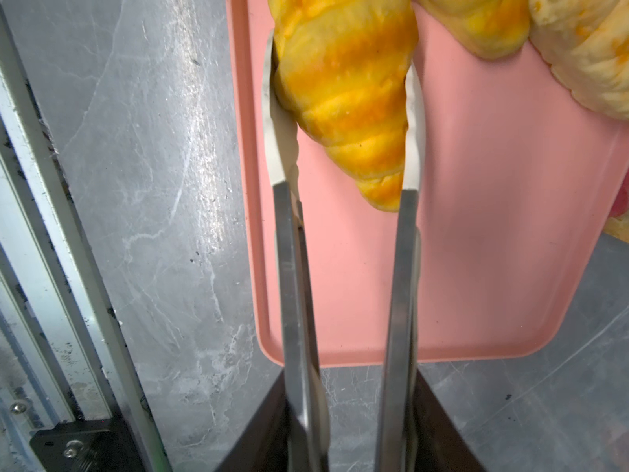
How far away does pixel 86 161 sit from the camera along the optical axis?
0.184m

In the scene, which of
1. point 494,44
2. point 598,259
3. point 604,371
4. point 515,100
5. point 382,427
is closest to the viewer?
point 382,427

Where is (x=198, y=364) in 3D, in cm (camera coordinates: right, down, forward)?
(-9.9, 10.5, 25.0)

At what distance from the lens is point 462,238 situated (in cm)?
19.7

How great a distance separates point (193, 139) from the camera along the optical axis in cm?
17.6

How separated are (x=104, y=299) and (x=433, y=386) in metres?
0.302

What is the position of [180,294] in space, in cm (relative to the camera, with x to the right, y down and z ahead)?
(-10.2, 4.2, 22.2)

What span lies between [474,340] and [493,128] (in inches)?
7.10

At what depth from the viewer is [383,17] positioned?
0.354 feet

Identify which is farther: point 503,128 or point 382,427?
point 503,128

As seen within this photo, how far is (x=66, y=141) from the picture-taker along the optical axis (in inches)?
7.05

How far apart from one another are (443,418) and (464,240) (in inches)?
6.23

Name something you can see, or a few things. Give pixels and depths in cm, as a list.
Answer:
- pink tray (504, 245): 19.8 cm
- croissant (345, 93): 11.7 cm

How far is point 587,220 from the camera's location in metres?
0.186

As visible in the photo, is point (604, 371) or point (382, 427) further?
point (604, 371)

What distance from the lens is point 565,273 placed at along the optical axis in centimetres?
20.6

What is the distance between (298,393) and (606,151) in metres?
0.257

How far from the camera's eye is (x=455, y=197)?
0.184 m
